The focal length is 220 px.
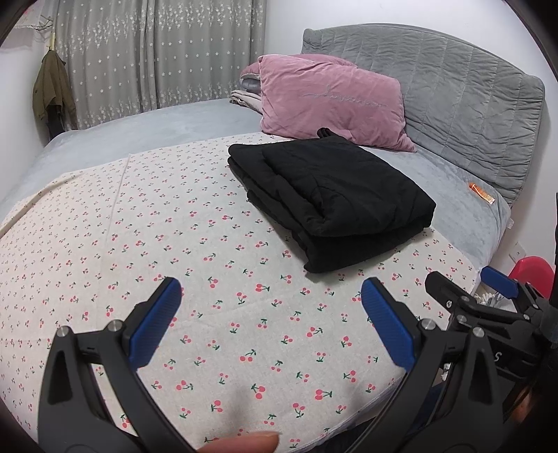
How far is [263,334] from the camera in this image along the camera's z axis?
211 millimetres

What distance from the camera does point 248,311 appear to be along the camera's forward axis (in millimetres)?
231

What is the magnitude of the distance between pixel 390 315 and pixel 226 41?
8.933ft

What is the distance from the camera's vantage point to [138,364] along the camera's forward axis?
5.7cm

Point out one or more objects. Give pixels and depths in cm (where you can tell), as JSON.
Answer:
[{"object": "pink pillow", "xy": [331, 101], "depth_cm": 64.6}, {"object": "orange tube", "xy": [482, 192]}, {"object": "black padded garment", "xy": [331, 202], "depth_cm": 25.4}, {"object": "cherry-print sheet", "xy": [174, 264], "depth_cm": 27.1}, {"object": "grey quilted headboard", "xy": [452, 101]}]

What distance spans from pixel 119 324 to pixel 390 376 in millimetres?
258

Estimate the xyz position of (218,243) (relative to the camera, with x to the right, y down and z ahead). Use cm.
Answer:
(-7.6, 3.1, 31.0)

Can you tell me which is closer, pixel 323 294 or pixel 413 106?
pixel 323 294

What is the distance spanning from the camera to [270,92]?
675 mm

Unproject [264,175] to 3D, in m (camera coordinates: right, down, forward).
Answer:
(-0.009, -0.076, 0.346)

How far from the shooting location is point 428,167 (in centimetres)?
64.8

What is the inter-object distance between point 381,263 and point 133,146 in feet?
2.754

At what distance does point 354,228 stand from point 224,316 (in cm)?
18.3

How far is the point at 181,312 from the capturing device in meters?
0.220

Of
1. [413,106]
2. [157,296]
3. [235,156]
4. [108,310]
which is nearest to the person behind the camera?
[157,296]

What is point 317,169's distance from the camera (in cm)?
32.3

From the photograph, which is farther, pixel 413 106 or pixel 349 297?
pixel 413 106

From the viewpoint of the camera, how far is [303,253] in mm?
305
